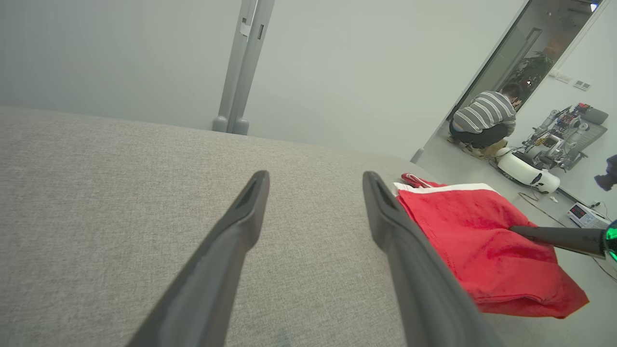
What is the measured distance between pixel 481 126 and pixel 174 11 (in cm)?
295.4

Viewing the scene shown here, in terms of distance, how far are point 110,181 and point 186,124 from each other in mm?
461

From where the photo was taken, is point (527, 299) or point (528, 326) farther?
point (528, 326)

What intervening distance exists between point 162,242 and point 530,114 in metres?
4.165

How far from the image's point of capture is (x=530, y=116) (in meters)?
2.940

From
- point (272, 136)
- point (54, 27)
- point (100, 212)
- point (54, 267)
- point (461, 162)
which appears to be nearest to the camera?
point (54, 267)

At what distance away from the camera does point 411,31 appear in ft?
2.422

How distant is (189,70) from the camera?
541 mm

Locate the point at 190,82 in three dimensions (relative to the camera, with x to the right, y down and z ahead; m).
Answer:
(-0.282, -0.203, 0.558)

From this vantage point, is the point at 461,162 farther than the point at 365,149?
Yes

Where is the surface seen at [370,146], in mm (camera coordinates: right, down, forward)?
(269, -90, 1007)

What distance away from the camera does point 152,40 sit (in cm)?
47.5

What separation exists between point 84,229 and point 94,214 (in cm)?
1.4

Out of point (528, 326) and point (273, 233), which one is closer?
point (273, 233)

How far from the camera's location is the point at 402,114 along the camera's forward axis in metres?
0.968

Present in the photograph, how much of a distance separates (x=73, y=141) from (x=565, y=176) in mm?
3946

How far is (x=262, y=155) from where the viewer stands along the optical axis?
1.097 ft

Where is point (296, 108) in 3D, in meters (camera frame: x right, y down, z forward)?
(-0.035, -0.185, 0.741)

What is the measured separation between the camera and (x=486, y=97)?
8.141 feet

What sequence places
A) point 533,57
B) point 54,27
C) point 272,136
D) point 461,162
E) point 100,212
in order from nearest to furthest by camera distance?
point 100,212 → point 54,27 → point 272,136 → point 461,162 → point 533,57

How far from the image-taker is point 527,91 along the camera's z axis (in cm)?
310.0

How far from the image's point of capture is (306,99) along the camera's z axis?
73.6 centimetres

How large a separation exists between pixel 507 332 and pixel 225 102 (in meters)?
0.681
